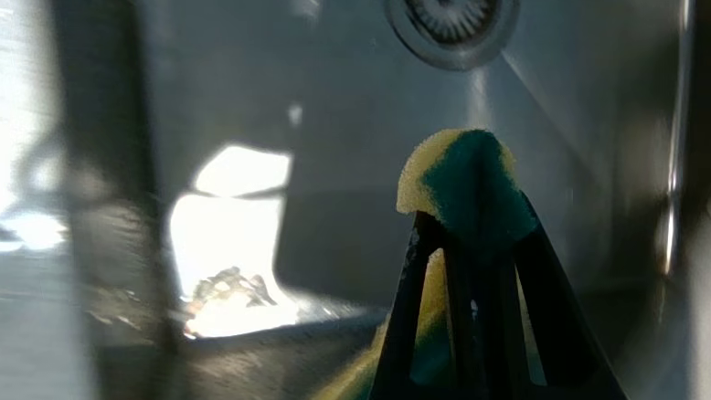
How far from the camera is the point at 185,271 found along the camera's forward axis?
1.477 ft

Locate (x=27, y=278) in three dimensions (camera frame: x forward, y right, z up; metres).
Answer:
(0.236, -0.123, -0.030)

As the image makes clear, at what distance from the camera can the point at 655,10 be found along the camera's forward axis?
51.9 centimetres

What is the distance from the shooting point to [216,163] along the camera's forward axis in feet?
1.497

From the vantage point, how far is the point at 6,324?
236 mm

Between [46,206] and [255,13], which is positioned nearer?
[46,206]

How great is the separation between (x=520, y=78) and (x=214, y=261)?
0.295 metres

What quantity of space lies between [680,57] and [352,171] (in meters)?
0.330

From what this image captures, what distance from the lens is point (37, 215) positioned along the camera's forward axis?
0.235 metres

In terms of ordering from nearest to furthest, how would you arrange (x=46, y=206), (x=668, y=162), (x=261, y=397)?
(x=46, y=206) < (x=261, y=397) < (x=668, y=162)

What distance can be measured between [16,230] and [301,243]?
0.822 feet

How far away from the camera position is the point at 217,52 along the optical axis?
1.513 feet

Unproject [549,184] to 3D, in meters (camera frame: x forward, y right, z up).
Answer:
(0.515, 0.174, 0.014)

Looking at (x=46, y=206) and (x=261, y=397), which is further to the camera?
(x=261, y=397)

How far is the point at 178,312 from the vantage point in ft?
1.474

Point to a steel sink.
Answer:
(347, 73)

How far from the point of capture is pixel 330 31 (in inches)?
18.64

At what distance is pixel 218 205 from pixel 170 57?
113 millimetres
